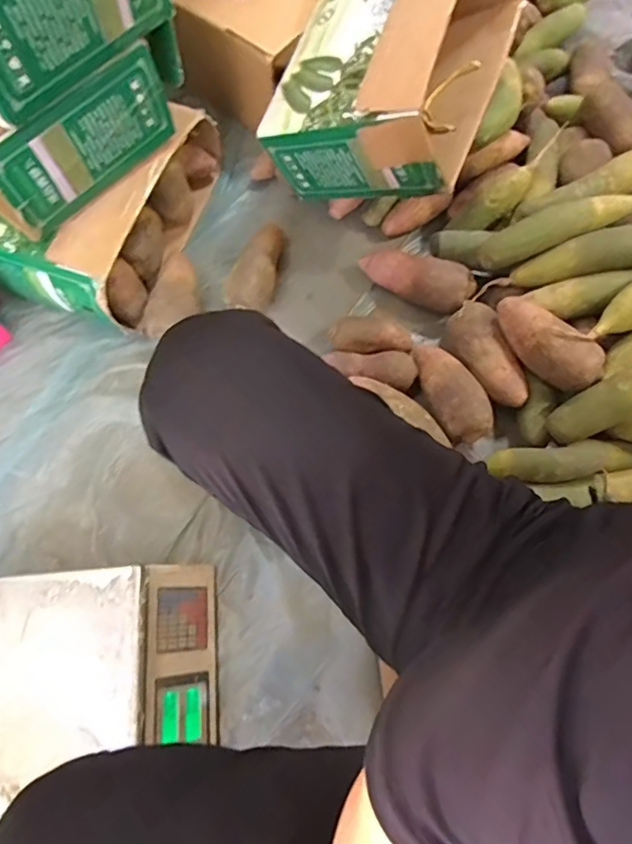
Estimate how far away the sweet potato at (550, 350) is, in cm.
73.8
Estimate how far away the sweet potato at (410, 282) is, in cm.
84.9
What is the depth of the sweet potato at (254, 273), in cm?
86.6
